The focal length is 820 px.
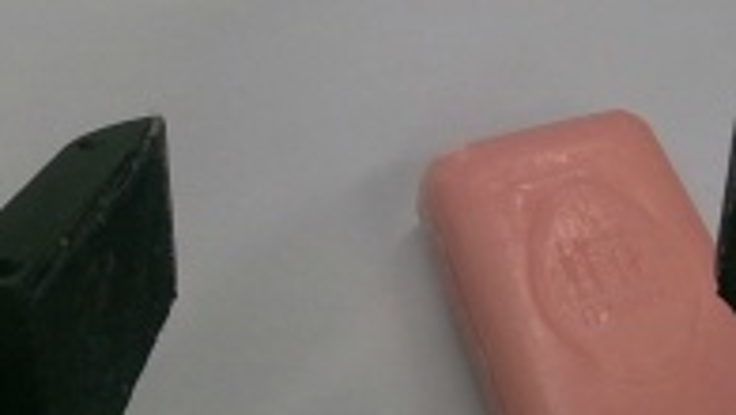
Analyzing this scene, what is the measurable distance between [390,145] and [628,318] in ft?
0.242

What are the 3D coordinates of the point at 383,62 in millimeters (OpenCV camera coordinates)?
(4, -39, 216)

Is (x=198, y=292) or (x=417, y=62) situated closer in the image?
(x=198, y=292)

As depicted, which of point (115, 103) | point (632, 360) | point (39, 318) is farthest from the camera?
point (115, 103)

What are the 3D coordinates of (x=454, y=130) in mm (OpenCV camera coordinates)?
(22, -20, 207)

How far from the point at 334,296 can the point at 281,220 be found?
2.2 cm

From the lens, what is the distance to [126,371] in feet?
0.285

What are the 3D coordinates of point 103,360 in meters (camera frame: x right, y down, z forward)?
(-0.026, 0.015, 0.081)

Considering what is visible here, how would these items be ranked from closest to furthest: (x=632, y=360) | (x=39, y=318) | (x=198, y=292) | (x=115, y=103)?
(x=39, y=318)
(x=632, y=360)
(x=198, y=292)
(x=115, y=103)

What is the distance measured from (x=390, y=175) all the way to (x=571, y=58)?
0.202 ft

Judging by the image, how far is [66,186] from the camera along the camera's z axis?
3.24 inches

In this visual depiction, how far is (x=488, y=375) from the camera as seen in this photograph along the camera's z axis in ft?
0.533

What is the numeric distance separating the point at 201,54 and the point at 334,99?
38mm

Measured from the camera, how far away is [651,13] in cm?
22.7

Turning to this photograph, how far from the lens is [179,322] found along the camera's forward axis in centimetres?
18.2

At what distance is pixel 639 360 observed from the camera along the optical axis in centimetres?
15.4

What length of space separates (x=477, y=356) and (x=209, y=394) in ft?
0.185

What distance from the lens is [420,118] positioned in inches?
8.20

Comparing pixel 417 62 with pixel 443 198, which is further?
pixel 417 62

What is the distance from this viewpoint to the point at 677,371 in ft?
0.504

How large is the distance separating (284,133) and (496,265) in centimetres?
7.0

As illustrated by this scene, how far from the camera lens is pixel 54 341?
71mm

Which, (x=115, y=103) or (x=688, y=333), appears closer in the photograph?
(x=688, y=333)
